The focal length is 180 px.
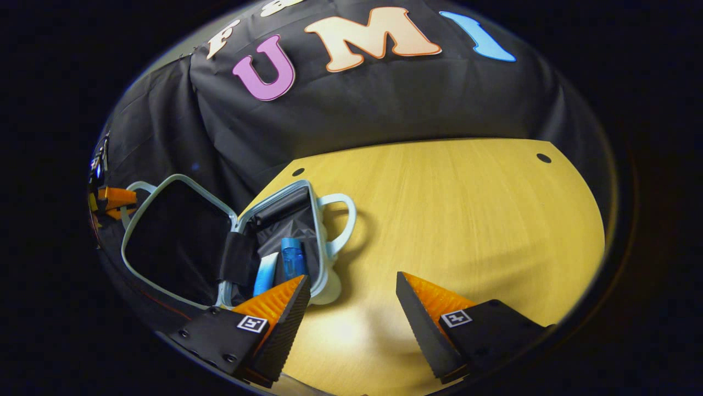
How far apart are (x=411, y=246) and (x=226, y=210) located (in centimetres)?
46.0

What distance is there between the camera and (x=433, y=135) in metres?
0.503

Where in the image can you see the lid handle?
(148, 187)

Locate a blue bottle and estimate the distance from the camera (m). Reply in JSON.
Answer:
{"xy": [293, 259], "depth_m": 0.282}

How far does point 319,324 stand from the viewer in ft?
0.700

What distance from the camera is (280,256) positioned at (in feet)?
1.087

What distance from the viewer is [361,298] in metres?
0.234

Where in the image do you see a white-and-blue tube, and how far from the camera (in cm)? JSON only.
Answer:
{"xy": [264, 273], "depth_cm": 28.7}

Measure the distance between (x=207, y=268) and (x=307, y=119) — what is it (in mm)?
624

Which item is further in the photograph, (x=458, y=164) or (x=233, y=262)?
(x=458, y=164)

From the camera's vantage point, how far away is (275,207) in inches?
16.55

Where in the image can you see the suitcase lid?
(176, 236)

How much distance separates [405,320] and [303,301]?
0.160 m

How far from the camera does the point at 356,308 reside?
8.74 inches

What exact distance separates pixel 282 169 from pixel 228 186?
36.0cm

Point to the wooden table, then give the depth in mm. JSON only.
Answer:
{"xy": [467, 220], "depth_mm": 271}

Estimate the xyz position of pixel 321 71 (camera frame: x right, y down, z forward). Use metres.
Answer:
(-0.099, -0.490, 0.413)

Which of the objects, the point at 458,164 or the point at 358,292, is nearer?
the point at 358,292

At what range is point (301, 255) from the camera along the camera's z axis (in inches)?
11.76

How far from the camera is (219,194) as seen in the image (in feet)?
2.580

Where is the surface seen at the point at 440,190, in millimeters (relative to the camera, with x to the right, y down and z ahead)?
(195, -33, 351)

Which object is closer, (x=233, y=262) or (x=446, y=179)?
(x=233, y=262)
